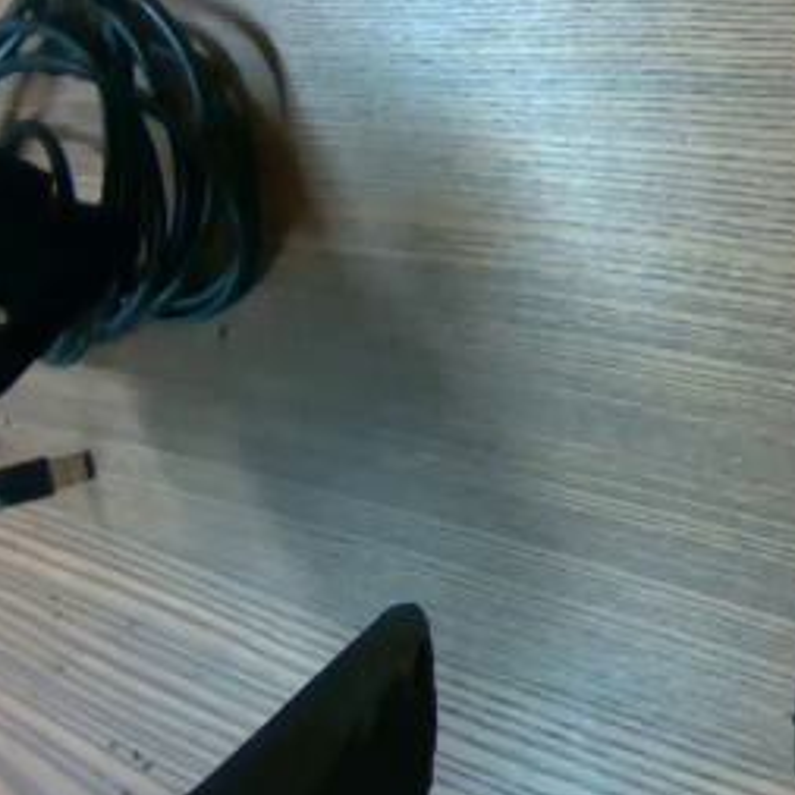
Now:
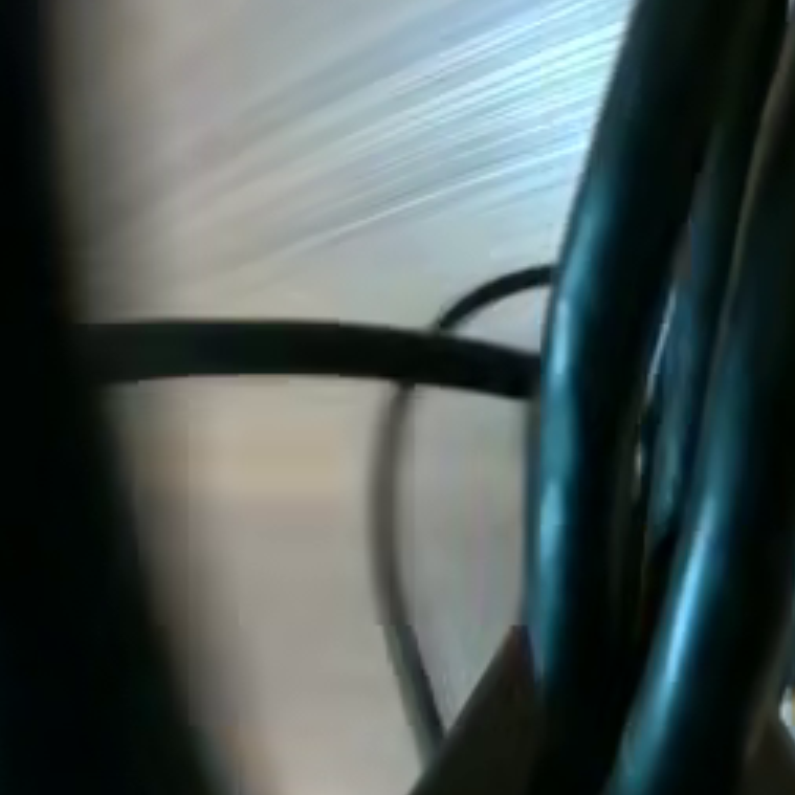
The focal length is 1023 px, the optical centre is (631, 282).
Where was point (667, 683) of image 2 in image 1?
moved
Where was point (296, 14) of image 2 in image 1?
out of view
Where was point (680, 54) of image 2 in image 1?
moved
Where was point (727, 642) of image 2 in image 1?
on the gripper
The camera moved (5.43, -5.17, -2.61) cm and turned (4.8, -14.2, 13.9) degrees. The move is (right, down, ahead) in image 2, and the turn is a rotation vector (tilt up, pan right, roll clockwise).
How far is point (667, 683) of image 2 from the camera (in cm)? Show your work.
Match in image 1: it moved, so can't triangulate
Depth by eye ≈ 6.1 cm
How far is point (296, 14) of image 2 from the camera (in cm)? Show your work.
Match in image 1: out of view, so can't triangulate
Depth by eye ≈ 38.0 cm
